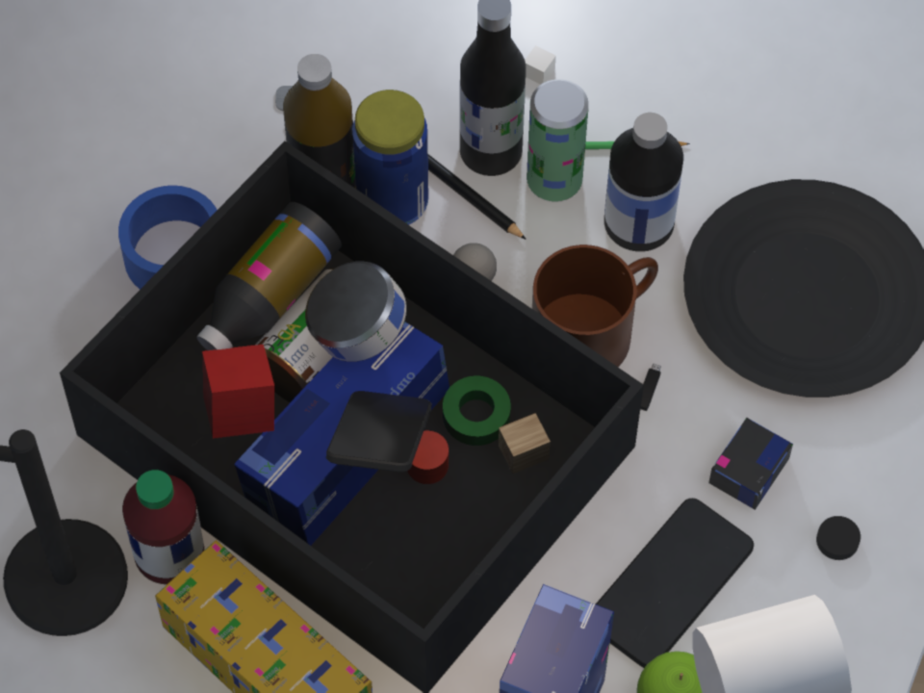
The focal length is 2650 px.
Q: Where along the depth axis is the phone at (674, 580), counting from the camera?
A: 2.30 m
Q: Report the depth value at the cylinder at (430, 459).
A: 2.32 m
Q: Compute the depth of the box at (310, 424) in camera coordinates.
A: 2.29 m
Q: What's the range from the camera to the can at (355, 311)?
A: 2.29 m
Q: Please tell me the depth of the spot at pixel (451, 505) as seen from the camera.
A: 2.34 m
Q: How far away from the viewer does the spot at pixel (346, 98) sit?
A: 2.37 m
